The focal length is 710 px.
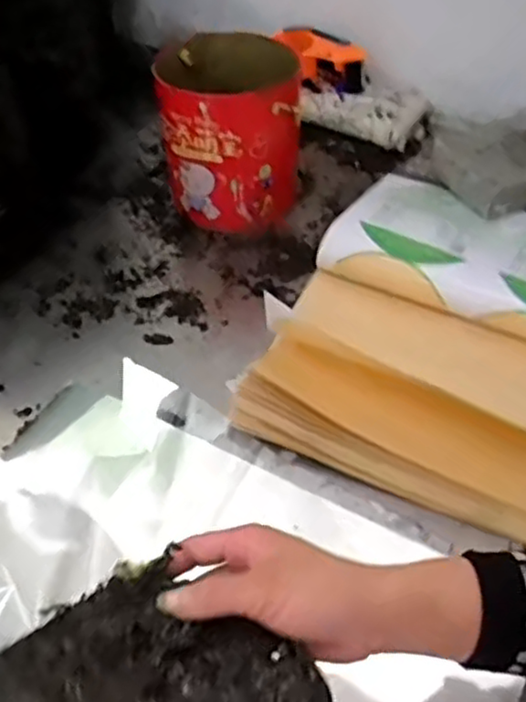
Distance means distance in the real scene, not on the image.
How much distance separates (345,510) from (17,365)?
0.374 meters

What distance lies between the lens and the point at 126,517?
2.107 ft

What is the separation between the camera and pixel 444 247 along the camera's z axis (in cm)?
76.4

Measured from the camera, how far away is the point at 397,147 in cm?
100.1

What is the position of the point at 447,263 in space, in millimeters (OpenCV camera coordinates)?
(196, -93, 752)

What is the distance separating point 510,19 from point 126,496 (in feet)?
2.610

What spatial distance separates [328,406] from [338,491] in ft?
0.247

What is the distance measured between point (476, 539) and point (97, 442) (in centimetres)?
34.6

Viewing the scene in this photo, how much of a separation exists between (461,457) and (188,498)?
0.797ft

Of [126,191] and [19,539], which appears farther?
[126,191]

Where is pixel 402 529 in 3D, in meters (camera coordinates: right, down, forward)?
(0.118, 0.152, 0.613)

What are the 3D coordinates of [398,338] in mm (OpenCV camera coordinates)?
(149, -14, 779)

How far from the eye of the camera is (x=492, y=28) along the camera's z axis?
984 mm

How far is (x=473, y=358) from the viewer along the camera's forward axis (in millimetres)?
753

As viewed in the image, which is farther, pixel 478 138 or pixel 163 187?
pixel 163 187

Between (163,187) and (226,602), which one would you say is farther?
(163,187)

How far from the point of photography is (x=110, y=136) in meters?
1.025

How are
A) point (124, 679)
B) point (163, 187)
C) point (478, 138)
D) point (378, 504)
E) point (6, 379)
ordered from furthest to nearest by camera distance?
point (163, 187), point (478, 138), point (6, 379), point (378, 504), point (124, 679)

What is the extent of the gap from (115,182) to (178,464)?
505 millimetres

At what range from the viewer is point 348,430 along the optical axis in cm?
63.8

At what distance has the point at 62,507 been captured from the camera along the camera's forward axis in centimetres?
63.9

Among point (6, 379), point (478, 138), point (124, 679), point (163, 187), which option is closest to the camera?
point (124, 679)

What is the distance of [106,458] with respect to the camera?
2.140ft
